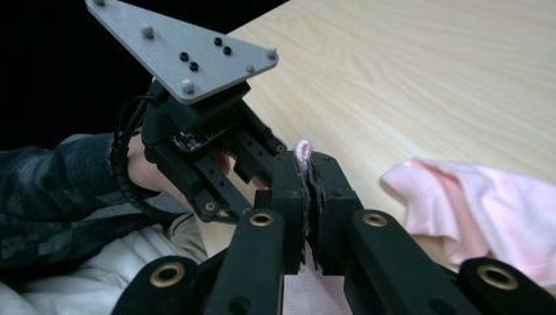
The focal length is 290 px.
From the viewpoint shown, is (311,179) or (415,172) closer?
(311,179)

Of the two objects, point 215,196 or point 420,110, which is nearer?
point 215,196

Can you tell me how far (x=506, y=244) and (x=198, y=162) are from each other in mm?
193

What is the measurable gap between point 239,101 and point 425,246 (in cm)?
16.4

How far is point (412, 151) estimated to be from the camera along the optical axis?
0.25 meters

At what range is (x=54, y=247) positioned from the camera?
25.9 cm

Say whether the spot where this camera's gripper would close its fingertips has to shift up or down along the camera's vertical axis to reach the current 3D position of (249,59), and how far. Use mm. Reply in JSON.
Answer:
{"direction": "up", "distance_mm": 56}

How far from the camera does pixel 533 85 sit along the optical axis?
259 mm

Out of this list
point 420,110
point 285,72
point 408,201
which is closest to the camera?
point 408,201

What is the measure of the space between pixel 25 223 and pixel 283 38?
387 millimetres

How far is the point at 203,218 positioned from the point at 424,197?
0.506 feet

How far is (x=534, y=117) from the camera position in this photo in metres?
0.24

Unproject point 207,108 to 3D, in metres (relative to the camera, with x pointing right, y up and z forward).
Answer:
(-0.036, 0.026, 0.149)

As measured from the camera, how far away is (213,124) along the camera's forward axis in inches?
7.08

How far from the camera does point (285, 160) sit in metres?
0.10

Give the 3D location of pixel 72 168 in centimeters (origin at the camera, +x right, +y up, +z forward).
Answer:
(-15.8, -0.9, 21.9)

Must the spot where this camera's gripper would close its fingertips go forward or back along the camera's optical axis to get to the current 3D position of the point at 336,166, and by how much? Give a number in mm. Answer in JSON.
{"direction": "back", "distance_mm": 18}

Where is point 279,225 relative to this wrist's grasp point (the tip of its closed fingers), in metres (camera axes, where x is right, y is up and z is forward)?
(-0.008, -0.010, -0.044)

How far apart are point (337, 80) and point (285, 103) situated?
0.224 feet

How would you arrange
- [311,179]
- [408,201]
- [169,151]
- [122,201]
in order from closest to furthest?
1. [311,179]
2. [169,151]
3. [408,201]
4. [122,201]

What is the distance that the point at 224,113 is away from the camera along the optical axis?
7.16 inches

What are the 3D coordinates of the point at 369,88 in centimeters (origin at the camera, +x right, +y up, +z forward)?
(10.2, 7.6, 31.8)

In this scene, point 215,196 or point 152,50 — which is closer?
point 152,50

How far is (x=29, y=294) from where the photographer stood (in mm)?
266

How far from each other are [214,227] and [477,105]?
0.27 metres

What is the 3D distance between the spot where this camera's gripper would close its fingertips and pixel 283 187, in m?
0.03

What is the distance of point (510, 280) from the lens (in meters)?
0.05
